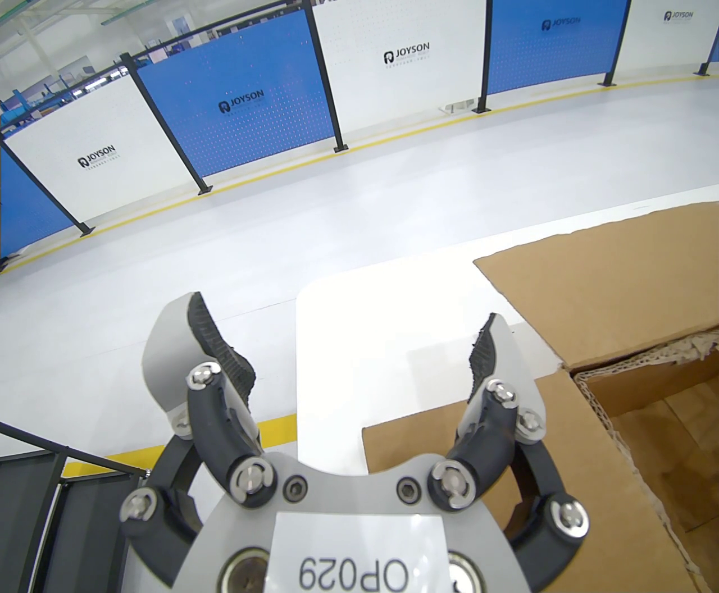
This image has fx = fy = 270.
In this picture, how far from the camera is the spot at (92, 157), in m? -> 2.169 m.
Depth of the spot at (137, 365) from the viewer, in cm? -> 133.5 cm.
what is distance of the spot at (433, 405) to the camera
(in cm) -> 30.2 cm.
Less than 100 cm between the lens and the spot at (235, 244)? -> No.
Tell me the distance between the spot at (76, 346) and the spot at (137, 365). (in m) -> 0.584 m.
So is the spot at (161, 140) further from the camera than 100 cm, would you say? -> Yes.
